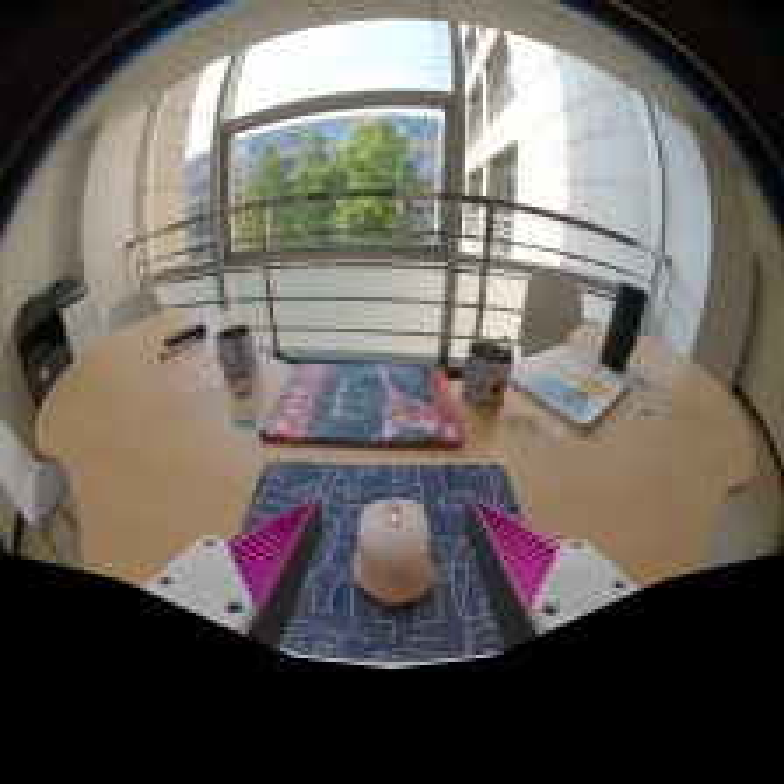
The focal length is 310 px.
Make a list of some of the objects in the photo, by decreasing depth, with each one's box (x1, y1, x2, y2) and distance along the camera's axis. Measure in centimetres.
white chair: [518, 270, 584, 357]; 129.1 cm
black cylindrical bottle: [598, 284, 648, 371]; 53.1 cm
white book: [511, 346, 630, 430]; 52.6 cm
printed mug: [217, 326, 259, 382]; 49.5 cm
printed mug: [462, 343, 511, 406]; 44.6 cm
small card: [231, 410, 259, 430]; 43.6 cm
beige computer mouse: [354, 497, 434, 602]; 23.9 cm
dark blue mouse pad: [242, 462, 522, 662]; 20.7 cm

